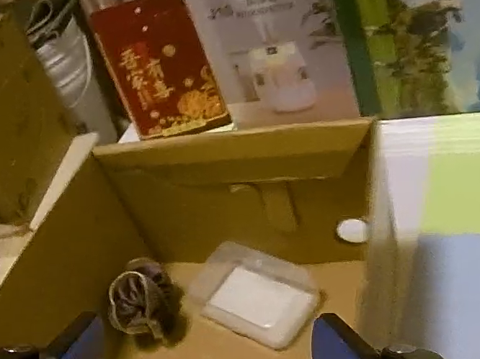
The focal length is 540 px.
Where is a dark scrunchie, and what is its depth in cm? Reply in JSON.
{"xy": [140, 298], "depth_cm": 38.8}
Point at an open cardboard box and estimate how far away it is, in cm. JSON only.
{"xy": [37, 265], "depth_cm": 34.1}
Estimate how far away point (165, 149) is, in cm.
37.3
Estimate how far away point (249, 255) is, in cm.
40.7
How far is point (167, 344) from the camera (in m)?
0.402
